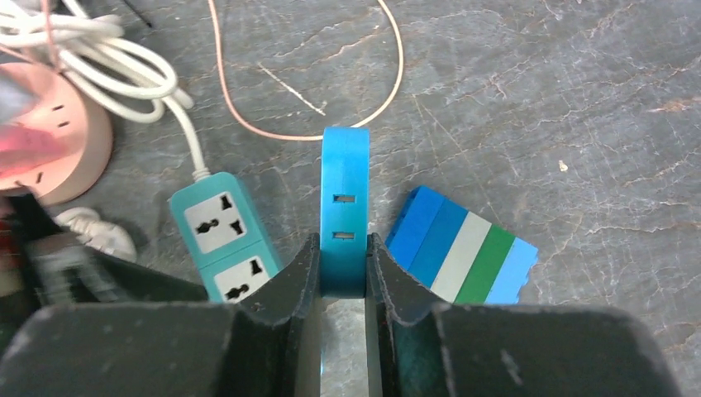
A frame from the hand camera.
* **more distant: the surface at (547, 212) or the surface at (650, 367):** The surface at (547, 212).
* **distance from camera to the surface at (303, 141):** 0.285 meters.
* **estimated depth of the surface at (159, 50):** 0.286 meters.
